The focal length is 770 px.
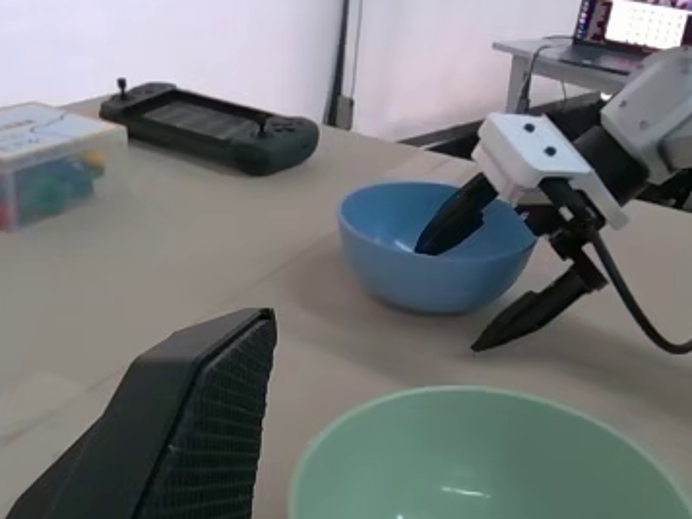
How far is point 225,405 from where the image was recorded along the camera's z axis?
0.084m

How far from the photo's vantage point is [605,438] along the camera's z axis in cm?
27.4

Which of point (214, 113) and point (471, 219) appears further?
point (214, 113)

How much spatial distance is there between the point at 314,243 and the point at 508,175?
0.742 feet

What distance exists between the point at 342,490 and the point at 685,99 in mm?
261

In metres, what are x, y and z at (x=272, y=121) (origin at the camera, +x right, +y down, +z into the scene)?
(-0.068, -0.133, 0.747)

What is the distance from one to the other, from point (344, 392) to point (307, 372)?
0.026 meters

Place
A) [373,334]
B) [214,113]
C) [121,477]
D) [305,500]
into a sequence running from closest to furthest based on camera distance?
1. [121,477]
2. [305,500]
3. [373,334]
4. [214,113]

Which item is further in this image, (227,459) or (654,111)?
(654,111)

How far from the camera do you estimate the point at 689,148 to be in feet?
1.255

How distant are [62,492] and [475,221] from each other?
418mm

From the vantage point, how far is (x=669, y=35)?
68.87 inches

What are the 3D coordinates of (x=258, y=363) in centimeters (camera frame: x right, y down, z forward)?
(-1.1, 1.3, 9.9)

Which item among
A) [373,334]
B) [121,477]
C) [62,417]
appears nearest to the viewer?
[121,477]

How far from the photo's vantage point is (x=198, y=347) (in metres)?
0.085

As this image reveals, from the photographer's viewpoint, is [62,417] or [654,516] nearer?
[654,516]

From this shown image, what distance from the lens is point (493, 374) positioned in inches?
16.77

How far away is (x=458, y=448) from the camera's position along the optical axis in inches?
12.22

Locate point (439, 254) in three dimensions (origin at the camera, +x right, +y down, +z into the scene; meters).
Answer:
(0.059, -0.003, 0.478)

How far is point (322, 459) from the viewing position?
269 millimetres

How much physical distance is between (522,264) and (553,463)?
194mm

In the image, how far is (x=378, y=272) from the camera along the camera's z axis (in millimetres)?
461

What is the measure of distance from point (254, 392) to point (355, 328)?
14.59 inches
